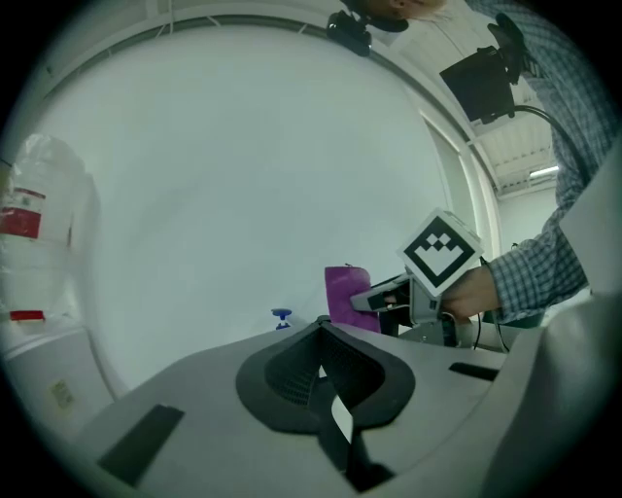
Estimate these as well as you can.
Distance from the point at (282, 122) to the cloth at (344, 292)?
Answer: ~50.1 cm.
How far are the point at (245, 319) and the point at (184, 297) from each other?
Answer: ~14.4 cm.
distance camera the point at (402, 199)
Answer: ~49.7 cm.
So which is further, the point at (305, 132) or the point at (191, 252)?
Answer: The point at (305, 132).
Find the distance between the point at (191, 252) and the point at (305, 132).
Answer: ~45.3 cm.
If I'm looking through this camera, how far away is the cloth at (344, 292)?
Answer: ~24.8 cm.
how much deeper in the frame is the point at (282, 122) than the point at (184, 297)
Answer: ~11.6 cm.
